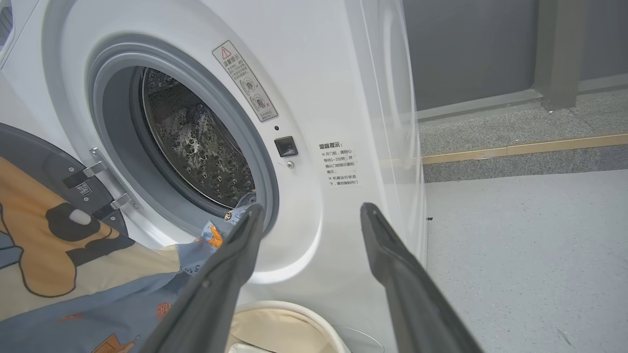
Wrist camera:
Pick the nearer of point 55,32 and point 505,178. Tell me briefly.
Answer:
Point 55,32.
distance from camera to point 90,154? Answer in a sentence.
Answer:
Point 90,154 sits about 44 cm away.
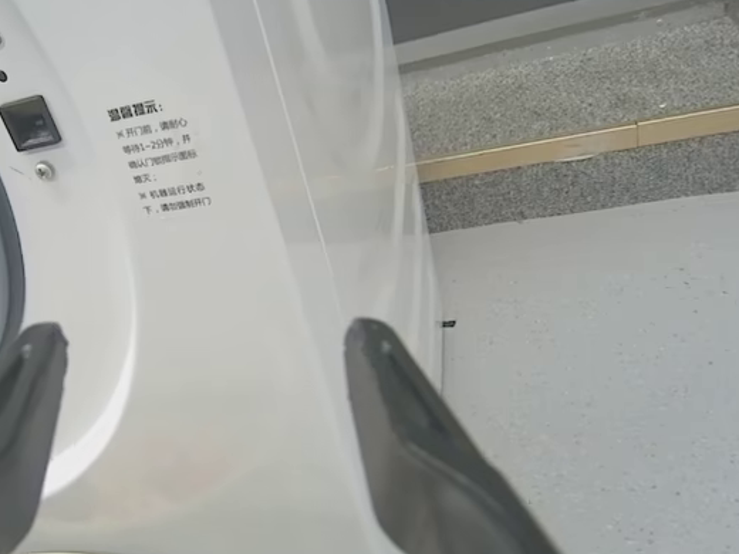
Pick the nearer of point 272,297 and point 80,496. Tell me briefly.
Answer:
Point 272,297.
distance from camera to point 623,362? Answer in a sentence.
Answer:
Point 623,362 sits about 80 cm away.
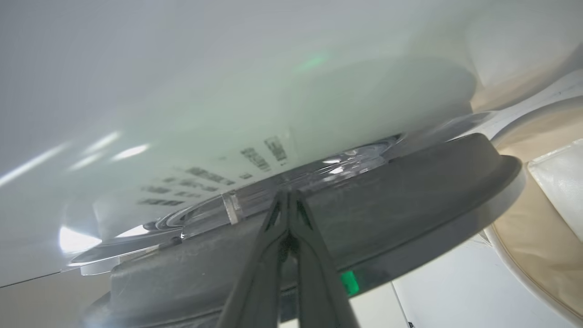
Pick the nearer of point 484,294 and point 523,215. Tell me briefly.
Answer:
Point 523,215.
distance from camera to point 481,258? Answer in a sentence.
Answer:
Point 481,258 sits about 67 cm away.
